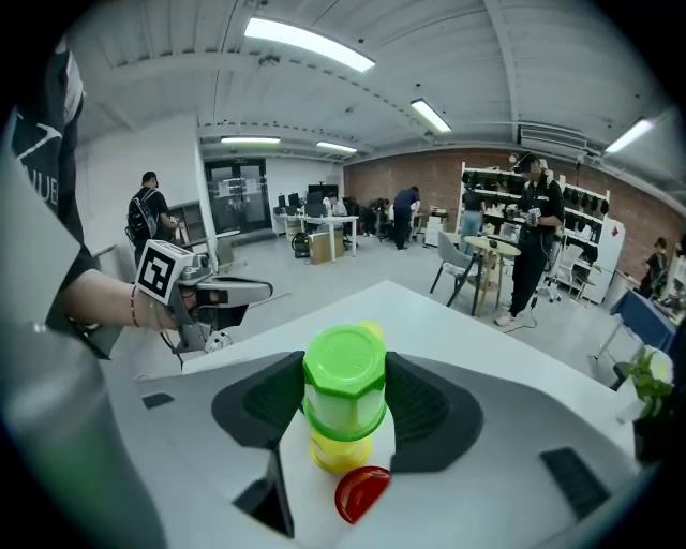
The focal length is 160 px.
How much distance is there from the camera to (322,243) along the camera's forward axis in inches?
107.35

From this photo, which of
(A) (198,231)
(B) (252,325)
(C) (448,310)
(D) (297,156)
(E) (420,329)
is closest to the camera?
(E) (420,329)

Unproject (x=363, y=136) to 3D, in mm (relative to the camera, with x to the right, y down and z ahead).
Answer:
(547, -3781, 3636)

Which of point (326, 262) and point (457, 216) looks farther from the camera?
point (457, 216)

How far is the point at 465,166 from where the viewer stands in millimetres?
2888

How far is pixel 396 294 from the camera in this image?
463 millimetres

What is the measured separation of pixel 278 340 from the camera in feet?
1.02

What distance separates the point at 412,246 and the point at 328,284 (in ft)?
8.53

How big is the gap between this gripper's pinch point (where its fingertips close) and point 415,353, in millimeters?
237

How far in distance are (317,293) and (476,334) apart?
178.0 centimetres

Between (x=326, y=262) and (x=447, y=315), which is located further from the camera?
(x=326, y=262)

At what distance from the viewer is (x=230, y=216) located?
4.27 metres

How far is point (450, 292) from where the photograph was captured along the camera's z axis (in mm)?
1838

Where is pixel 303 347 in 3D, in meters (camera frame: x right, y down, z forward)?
(-0.078, 0.143, 0.296)

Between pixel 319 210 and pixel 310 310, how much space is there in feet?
5.93

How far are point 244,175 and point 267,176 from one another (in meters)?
0.72

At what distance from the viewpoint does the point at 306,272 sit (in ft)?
8.20

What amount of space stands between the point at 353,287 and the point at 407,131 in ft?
13.45

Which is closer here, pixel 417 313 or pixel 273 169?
pixel 417 313

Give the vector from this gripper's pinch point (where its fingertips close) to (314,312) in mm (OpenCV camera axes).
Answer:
(-67, 42, 292)

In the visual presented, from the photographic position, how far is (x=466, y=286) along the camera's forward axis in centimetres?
191.5

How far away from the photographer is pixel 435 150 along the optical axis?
327.4cm

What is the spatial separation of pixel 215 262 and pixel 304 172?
436.5 cm

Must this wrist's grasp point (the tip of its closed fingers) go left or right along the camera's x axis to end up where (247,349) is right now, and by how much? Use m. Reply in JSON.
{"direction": "left", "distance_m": 0.191}

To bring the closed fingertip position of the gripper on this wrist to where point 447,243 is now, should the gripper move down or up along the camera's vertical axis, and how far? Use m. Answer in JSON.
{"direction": "up", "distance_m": 0.330}

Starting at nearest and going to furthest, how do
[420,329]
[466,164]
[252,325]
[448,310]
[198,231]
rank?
[420,329]
[448,310]
[252,325]
[198,231]
[466,164]

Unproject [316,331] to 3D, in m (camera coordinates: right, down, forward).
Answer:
(-0.059, 0.124, 0.337)
